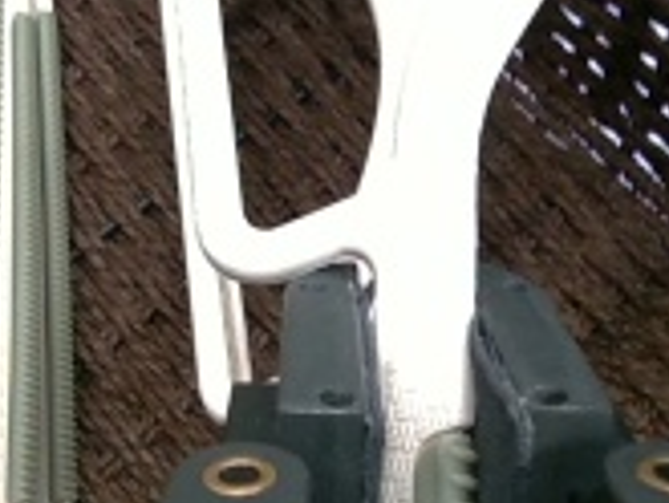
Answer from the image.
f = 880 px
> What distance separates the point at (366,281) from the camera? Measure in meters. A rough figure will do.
0.10
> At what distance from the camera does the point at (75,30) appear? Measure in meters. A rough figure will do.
0.28
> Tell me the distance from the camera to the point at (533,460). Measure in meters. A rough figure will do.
0.08
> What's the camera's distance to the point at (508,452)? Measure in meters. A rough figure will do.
0.08
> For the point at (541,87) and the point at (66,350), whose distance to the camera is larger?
point at (541,87)
